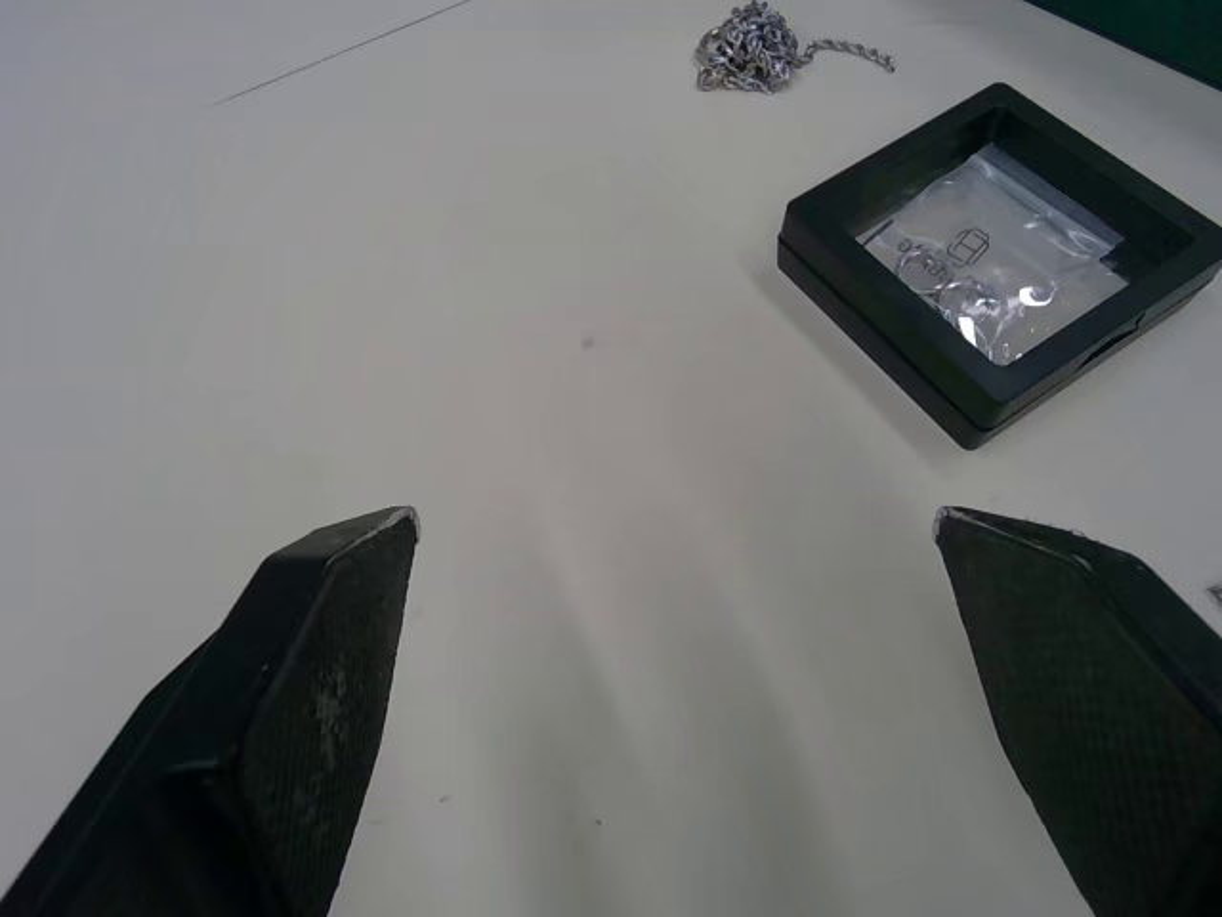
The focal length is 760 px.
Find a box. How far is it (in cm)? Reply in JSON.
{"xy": [1169, 256], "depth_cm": 16.7}
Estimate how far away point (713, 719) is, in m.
0.148
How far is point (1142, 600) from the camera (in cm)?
6.8
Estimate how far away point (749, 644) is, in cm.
15.3
